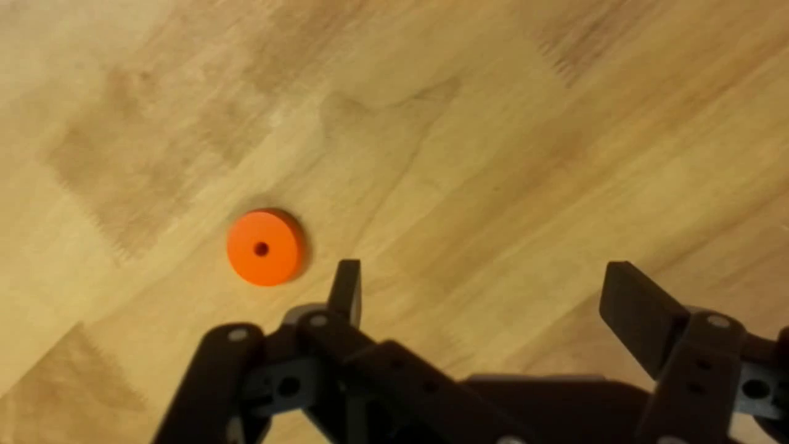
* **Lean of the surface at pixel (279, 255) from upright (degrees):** 89
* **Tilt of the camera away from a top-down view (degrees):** 11
